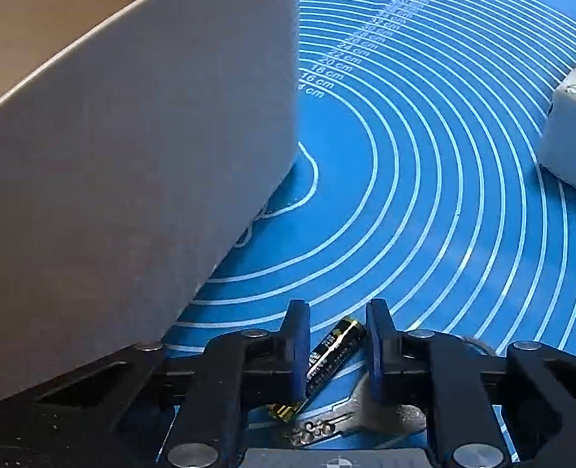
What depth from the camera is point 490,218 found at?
190 millimetres

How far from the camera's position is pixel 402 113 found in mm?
236

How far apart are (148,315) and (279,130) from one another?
8.2 cm

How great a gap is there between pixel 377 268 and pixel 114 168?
109 mm

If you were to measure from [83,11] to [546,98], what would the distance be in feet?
0.881

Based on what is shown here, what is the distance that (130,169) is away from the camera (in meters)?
0.110

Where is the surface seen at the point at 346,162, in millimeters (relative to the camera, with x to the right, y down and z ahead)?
(26, -32, 218)

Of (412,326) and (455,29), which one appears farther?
(455,29)

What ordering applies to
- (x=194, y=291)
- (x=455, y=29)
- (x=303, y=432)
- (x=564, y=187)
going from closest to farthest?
(x=303, y=432) → (x=194, y=291) → (x=564, y=187) → (x=455, y=29)

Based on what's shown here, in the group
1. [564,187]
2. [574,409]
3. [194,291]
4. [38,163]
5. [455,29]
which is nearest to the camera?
[574,409]

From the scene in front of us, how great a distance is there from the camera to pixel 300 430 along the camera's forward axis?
0.477 ft

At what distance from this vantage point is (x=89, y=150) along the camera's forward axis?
3.73 inches

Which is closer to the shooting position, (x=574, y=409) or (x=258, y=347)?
(x=574, y=409)

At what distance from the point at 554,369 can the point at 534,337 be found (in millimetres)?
88

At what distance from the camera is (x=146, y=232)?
0.127 meters

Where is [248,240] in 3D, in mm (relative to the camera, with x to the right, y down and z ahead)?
(-16, 3, 195)

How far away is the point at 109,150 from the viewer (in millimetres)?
101

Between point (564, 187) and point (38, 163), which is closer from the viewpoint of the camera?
point (38, 163)

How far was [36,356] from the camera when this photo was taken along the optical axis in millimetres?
104

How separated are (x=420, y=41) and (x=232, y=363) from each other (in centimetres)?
25.3

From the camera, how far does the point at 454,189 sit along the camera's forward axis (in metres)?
0.202

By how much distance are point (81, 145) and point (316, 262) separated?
0.365 feet

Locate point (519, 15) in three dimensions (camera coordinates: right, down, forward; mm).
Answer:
(165, -157, 295)
